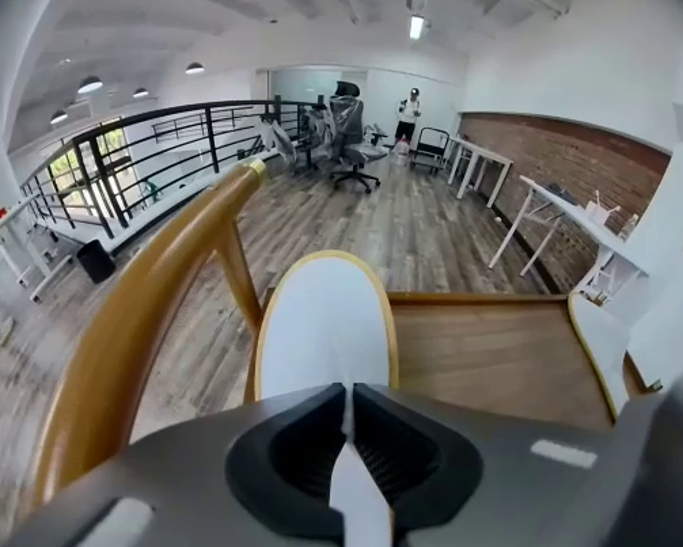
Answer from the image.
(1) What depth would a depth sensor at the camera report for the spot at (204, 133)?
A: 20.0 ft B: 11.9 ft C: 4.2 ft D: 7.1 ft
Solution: D
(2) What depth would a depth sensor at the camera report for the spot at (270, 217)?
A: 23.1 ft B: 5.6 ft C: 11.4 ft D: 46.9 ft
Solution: B
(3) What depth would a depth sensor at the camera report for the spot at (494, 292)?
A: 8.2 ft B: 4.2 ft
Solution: B
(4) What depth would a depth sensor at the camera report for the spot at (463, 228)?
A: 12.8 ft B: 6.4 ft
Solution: B
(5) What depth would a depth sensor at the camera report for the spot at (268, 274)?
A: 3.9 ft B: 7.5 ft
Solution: A
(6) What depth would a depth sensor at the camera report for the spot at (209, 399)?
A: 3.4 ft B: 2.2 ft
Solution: B
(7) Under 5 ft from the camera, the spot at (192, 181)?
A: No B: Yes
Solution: A
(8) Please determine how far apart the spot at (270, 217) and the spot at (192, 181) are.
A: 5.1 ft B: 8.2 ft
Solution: A
